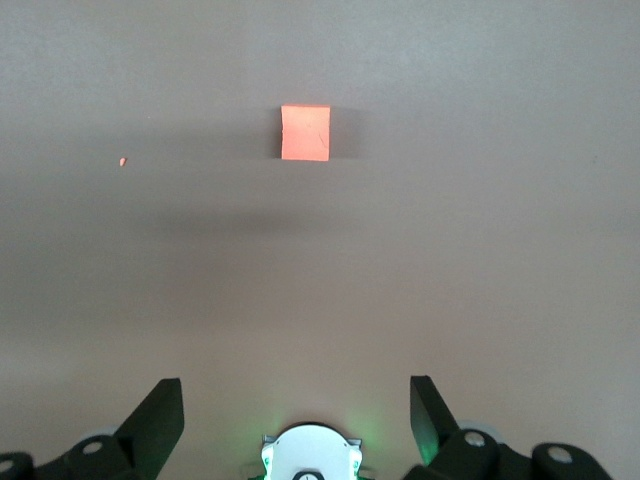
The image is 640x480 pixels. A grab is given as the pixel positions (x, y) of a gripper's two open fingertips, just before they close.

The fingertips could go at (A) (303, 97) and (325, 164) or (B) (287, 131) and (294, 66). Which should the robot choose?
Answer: A

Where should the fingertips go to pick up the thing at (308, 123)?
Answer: [[276, 132], [337, 132]]

